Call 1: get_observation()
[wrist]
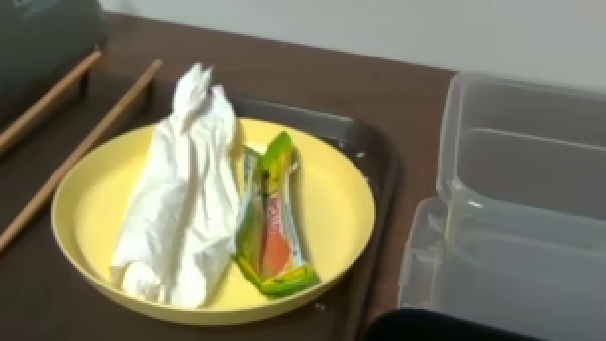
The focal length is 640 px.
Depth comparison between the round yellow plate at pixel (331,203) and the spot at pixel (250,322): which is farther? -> the round yellow plate at pixel (331,203)
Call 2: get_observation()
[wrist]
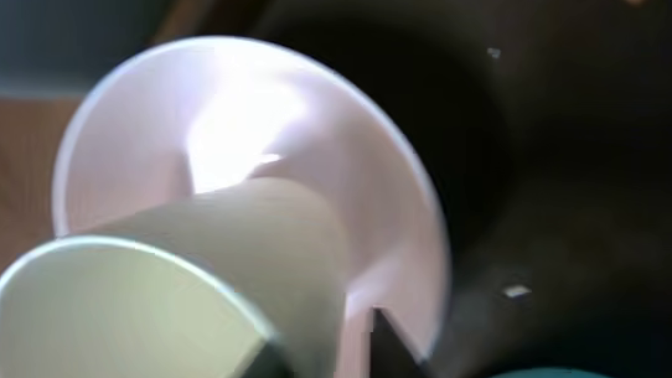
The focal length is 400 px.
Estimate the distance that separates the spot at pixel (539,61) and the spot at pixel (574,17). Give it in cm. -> 1.4 cm
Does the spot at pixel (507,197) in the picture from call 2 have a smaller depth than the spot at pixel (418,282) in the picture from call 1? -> yes
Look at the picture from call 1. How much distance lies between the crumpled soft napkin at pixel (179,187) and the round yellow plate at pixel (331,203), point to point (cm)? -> 9.2 cm
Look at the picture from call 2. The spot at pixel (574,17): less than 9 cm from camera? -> no
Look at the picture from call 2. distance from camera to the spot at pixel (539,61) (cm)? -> 12.3 cm
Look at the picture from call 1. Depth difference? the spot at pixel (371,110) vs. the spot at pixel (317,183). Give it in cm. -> 11.6 cm
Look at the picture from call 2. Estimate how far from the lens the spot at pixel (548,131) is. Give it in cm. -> 12.7 cm
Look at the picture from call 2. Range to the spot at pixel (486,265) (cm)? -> 14.3 cm
